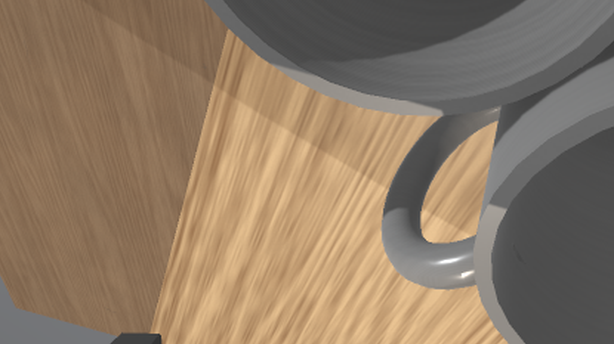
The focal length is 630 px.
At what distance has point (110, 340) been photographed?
6.315 ft

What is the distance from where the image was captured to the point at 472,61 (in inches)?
4.20

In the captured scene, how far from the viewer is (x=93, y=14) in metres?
0.243

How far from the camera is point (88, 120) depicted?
0.282m

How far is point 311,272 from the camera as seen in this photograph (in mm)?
296

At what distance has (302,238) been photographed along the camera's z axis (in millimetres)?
283

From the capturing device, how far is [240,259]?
308mm

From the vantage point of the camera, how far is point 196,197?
0.950ft
